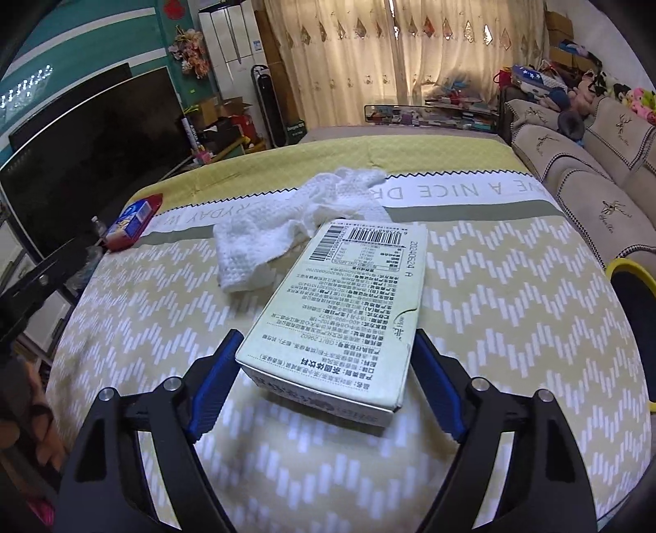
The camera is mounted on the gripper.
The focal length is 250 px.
How distant is the chevron tablecloth at 513,287 from the pale green cardboard box at 349,295 in cm?
13.2 cm

What's the distance to the chevron tablecloth at 513,287 from the camera position in cm?
14.9 cm

Check whether the distance from the camera to the crumpled white paper towel at 287,222 exceeds 11 cm. (yes/no)
yes

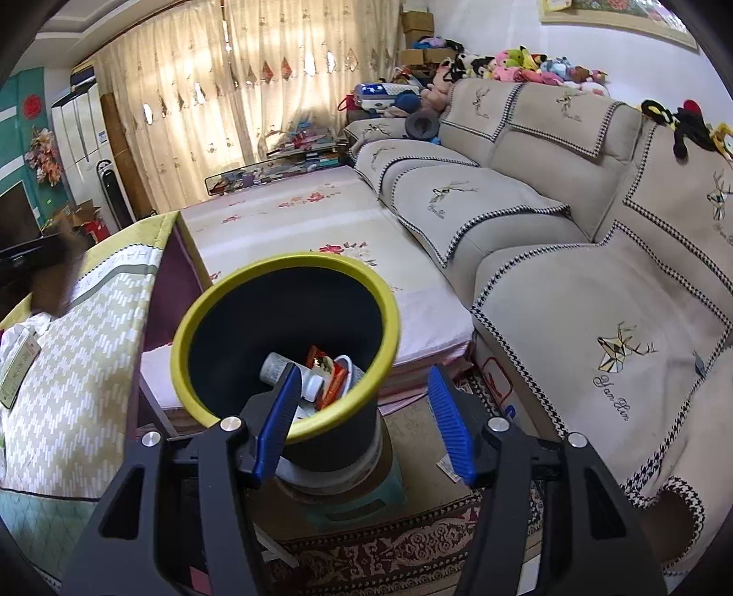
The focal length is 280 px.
How distant is the spot at 242,335 from the table cloth at 133,266 in cm?
18.6 cm

What's the distance to the table cloth at 133,266 from the camera position in cm?
28.3 cm

Check whether the distance from the camera to the spot at 242,335 exceeds 50 cm. (yes/no)
no

